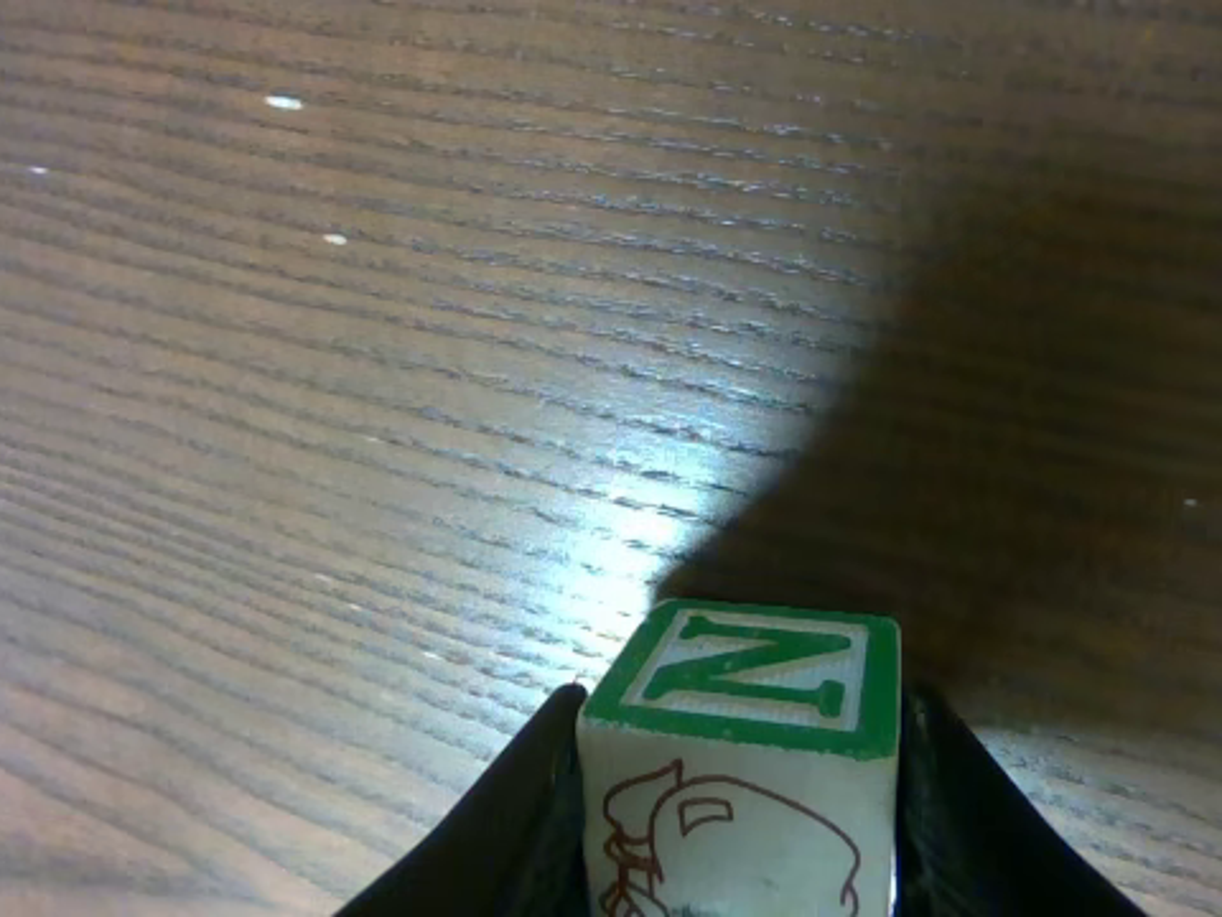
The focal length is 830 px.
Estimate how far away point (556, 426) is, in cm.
10.3
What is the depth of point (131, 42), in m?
0.106
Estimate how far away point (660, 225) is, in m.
0.094
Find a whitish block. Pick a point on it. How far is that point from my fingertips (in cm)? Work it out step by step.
Where the fingertips would meet: at (729, 758), depth ≈ 9.5 cm
Whitish block: at (734, 729), depth ≈ 7.5 cm
Ahead = object depth − fingertip depth = 7.5 − 9.5 = -2.0 cm
Right of the fingertips ≈ 0.1 cm
Down from the fingertips ≈ -1.0 cm
Total distance = √(ahead² + right² + down²) = √((-2.0)² + 0.1² + (-1.0)²) = 2.2 cm
